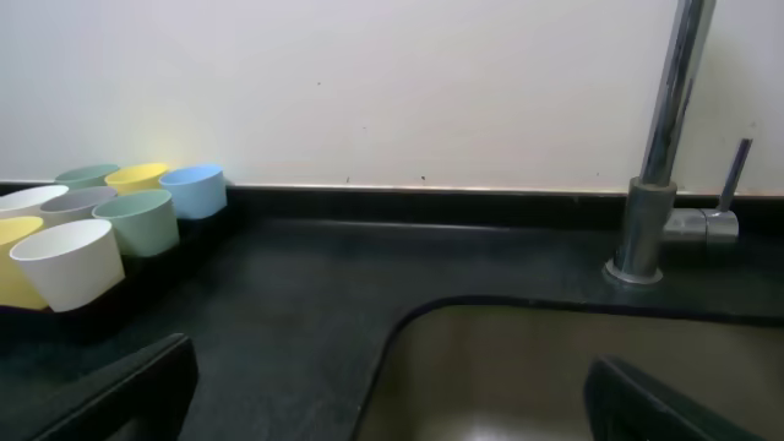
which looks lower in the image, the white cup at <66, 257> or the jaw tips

the jaw tips

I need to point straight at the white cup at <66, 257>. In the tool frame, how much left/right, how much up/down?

27.2 centimetres left, 10.4 centimetres down

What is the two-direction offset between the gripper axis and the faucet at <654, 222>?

23.0 centimetres right, 8.9 centimetres down

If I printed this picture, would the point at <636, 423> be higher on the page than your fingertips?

no

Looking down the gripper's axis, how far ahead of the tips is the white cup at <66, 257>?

20.2 centimetres

